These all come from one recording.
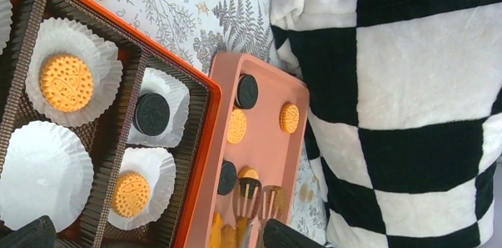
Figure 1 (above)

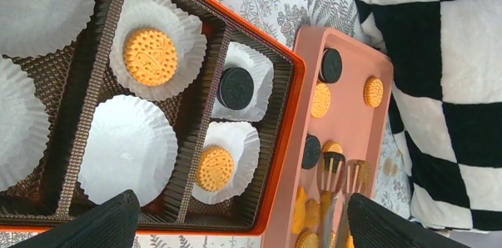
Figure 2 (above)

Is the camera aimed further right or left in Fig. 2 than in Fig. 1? left
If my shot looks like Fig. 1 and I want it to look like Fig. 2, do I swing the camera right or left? left
